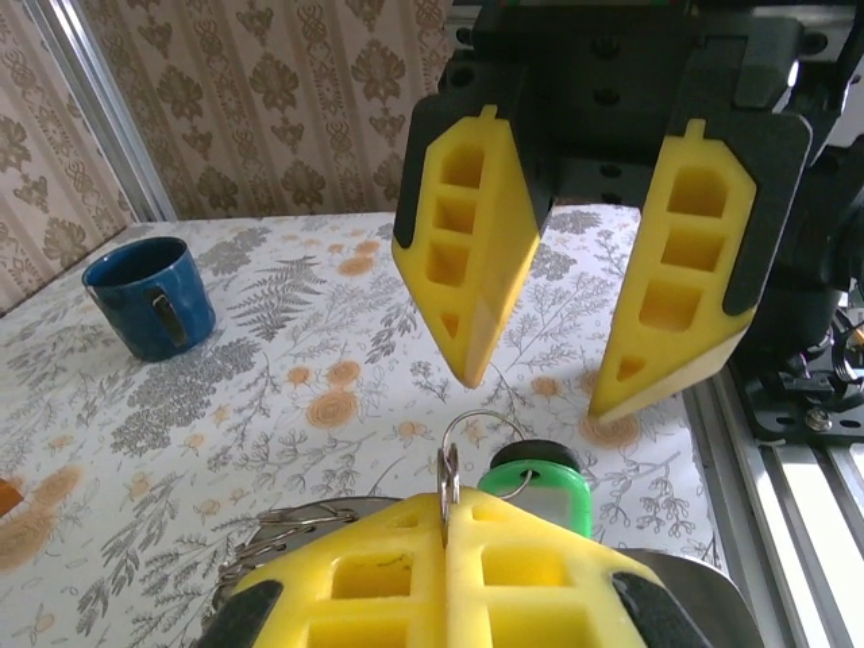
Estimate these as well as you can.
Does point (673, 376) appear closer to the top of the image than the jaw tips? Yes.
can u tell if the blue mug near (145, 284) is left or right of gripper Left.
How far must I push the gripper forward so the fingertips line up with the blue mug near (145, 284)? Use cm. Roughly 33.2 cm.
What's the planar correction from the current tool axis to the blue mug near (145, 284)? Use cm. 24.3 cm left, 8.6 cm down.
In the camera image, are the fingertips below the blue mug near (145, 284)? Yes.
